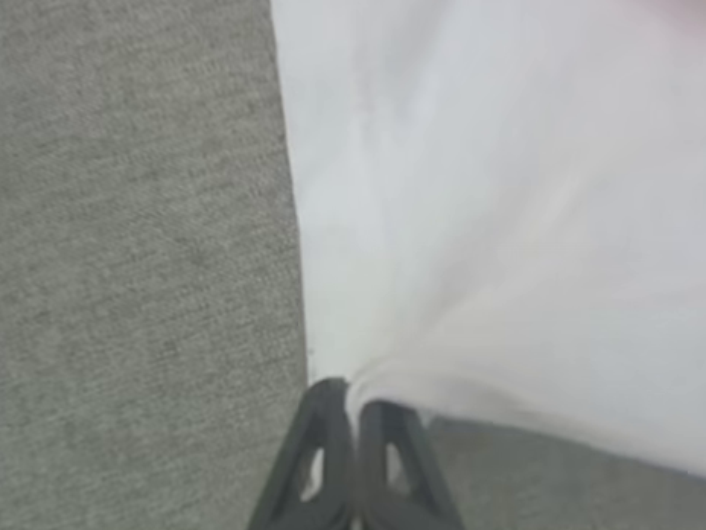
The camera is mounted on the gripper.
1. How far does the spot at [624, 465] lie from the point of view of this shot in centimetres? Round it. Don't use digits.
Thirteen centimetres
2. What distance is the spot at [376, 328] from the camera at in centimetres? Round it. Don't use digits.
Fourteen centimetres
3. depth of the spot at [244, 26]
Report lengths in centimetres. Round it. Don't use digits.
Seventeen centimetres
4. Is the camera closer to the spot at [5, 90] than to the spot at [533, 486]?
No
